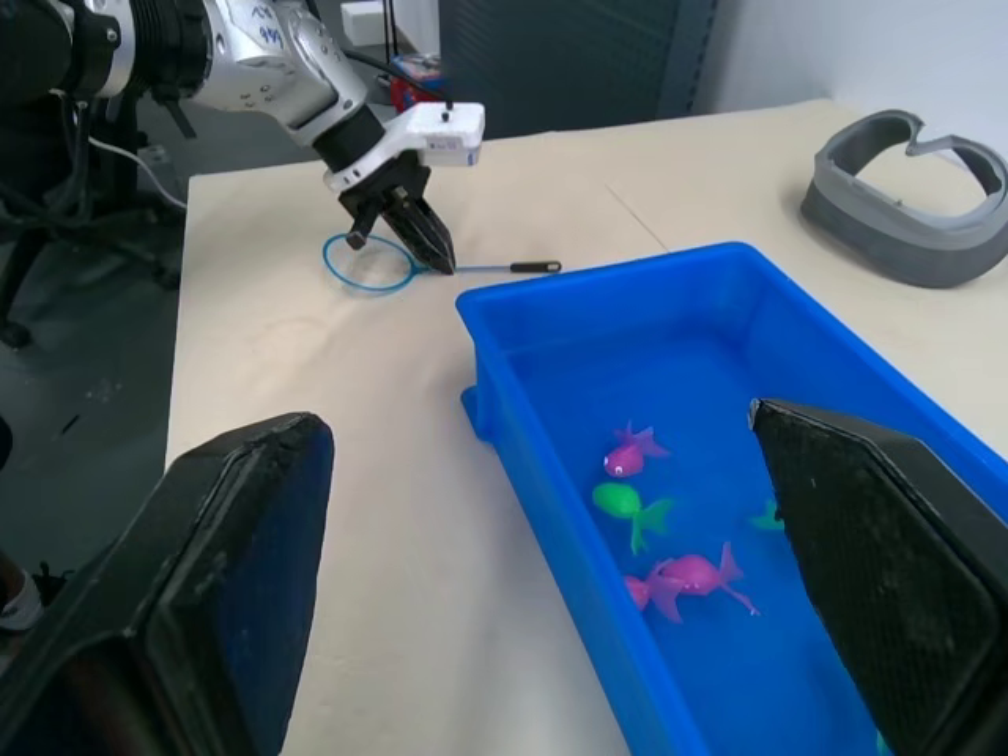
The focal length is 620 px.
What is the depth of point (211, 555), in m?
0.059
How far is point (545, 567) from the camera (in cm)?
29.1
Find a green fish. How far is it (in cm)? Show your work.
Position in the image: (618, 500)
Edges: (618, 483), (656, 532)
Size in pixels = √((656 − 618)² + (532 − 483)²) = 62 px
Real size ≈ 3.0 cm
Distance from the camera = focal length × real size / size in pixels = 620 × 3.0 / 62 = 30.0 cm
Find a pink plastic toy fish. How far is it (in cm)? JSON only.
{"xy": [624, 460], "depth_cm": 32.7}
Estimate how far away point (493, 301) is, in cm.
33.9
